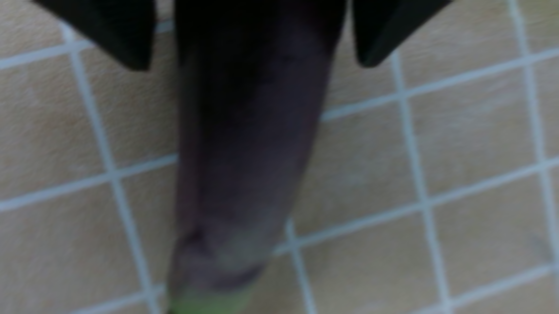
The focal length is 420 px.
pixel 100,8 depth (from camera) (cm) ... 8.2
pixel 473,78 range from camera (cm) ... 17.1
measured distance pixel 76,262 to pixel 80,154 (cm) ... 3.8
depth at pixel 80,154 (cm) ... 14.6
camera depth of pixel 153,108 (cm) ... 14.9
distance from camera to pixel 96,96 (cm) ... 14.5
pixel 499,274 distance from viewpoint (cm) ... 17.9
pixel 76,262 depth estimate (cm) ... 14.8
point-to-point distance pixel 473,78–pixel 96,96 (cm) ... 14.4
